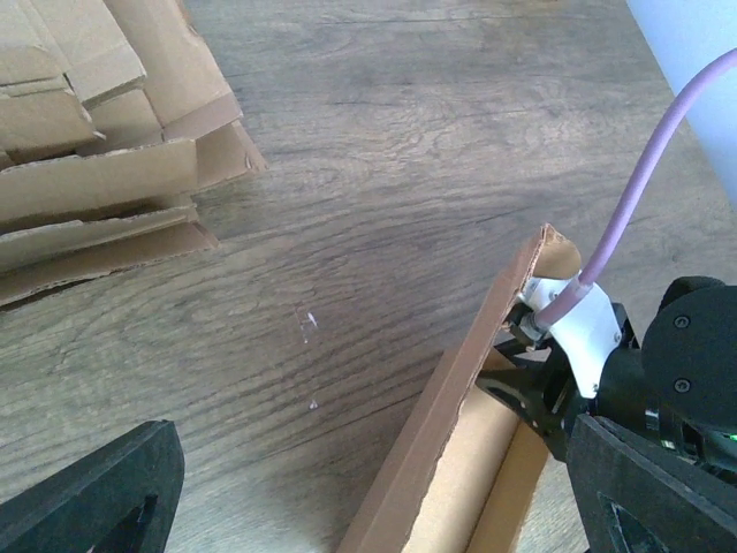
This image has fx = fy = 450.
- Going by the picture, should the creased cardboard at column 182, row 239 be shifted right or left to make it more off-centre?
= left
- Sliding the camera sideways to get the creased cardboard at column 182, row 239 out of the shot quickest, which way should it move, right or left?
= right
